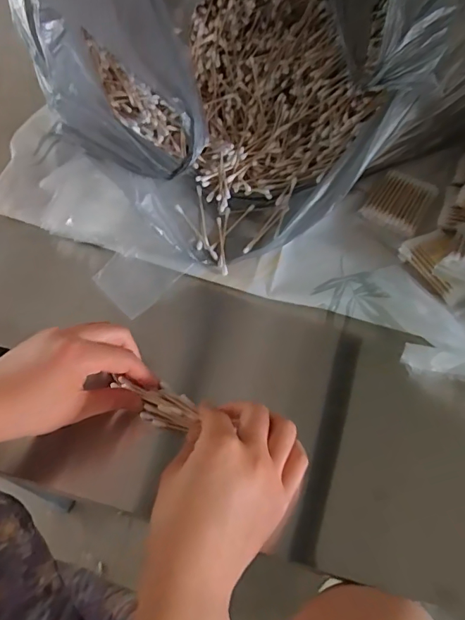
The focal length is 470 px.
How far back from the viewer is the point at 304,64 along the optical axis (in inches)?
19.79

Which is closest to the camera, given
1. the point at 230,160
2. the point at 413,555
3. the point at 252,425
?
the point at 252,425

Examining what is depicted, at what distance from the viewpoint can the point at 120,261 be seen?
1.528ft

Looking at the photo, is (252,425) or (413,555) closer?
(252,425)

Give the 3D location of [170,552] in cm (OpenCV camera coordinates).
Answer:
(-3.5, 13.8, 26.4)

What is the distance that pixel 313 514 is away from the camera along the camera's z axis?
1.377ft

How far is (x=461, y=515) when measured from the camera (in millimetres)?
406

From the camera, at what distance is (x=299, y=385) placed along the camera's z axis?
44.1 cm

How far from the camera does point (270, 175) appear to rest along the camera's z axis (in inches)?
19.25

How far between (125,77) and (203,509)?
0.439m

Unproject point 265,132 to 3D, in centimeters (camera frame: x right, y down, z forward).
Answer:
(3.5, -19.2, 50.4)

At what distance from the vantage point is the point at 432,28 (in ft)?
1.208

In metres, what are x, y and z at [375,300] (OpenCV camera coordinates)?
(0.125, -0.008, 0.408)

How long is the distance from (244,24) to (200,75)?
0.082 m

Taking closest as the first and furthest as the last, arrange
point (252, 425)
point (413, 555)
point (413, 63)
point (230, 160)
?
point (252, 425) → point (413, 63) → point (413, 555) → point (230, 160)

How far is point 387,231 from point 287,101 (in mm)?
186

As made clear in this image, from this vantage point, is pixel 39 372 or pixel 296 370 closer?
pixel 39 372

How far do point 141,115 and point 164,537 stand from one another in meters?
0.407

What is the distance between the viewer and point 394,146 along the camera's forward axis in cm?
47.1

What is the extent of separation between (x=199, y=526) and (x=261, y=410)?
8.8 centimetres

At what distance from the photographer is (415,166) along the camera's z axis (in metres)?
0.519

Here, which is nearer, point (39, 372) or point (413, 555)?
point (39, 372)

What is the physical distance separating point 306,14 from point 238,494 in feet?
1.729
